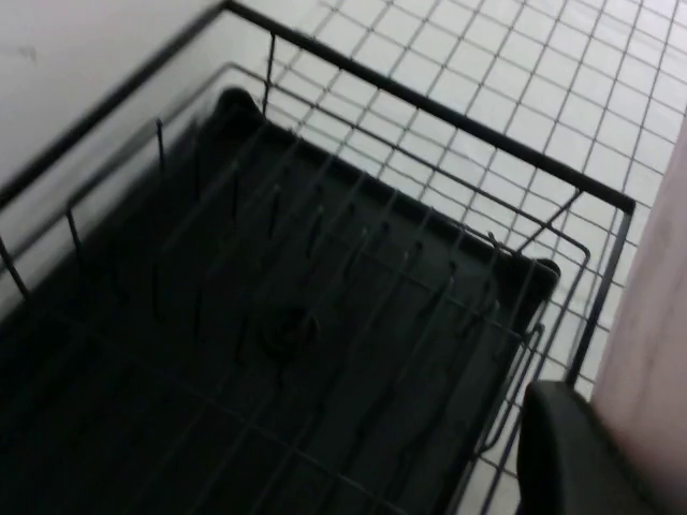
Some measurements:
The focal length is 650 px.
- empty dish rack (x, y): (268, 322)
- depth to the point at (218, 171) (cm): 48
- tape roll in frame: No.
